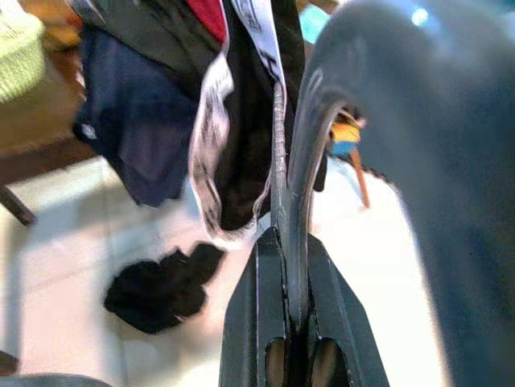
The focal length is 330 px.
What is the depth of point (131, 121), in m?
0.531
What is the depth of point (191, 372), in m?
0.867
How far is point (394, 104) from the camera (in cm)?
3.9
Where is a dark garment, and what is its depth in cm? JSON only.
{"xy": [134, 118], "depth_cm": 52.8}
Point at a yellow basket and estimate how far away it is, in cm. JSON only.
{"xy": [22, 62], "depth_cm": 64.7}
